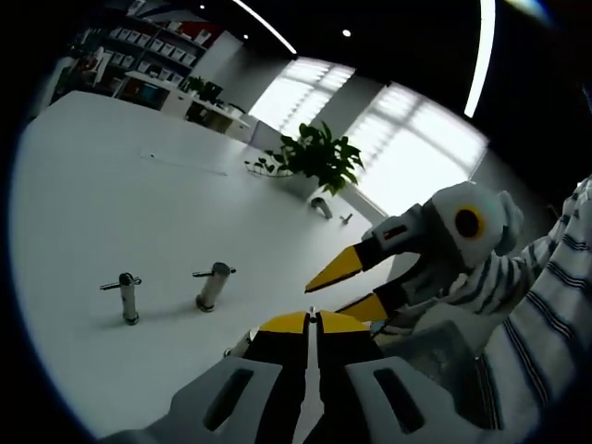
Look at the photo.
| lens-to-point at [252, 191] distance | 590 mm |
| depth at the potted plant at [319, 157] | 845 mm |
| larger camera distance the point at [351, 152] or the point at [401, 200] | the point at [401, 200] |
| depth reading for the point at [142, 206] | 228 mm |
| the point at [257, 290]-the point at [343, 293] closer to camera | the point at [257, 290] |
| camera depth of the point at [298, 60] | 3128 mm |
